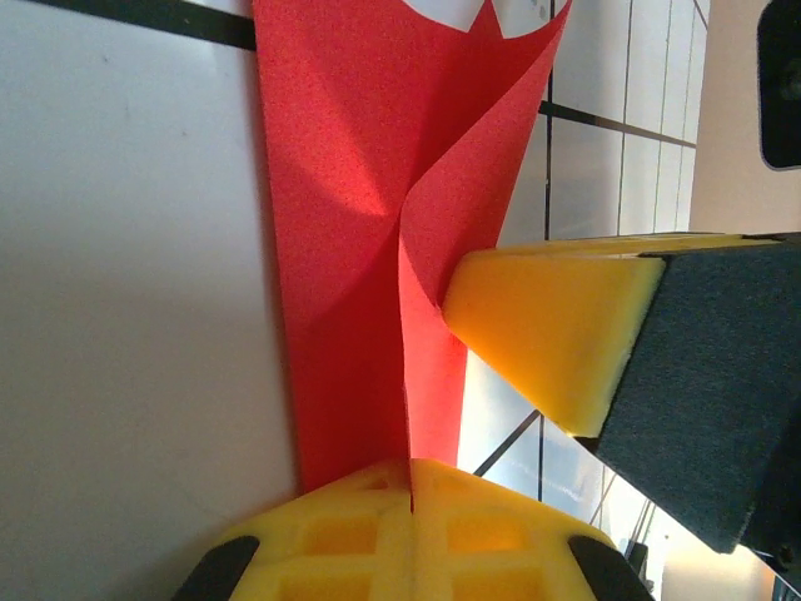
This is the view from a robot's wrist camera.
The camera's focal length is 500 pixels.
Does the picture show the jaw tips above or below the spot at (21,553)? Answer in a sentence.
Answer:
In the picture, the jaw tips are above the spot at (21,553).
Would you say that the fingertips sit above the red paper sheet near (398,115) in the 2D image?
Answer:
No.
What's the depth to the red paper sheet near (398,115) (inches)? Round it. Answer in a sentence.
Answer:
The scene depth at the red paper sheet near (398,115) is 3 inches.
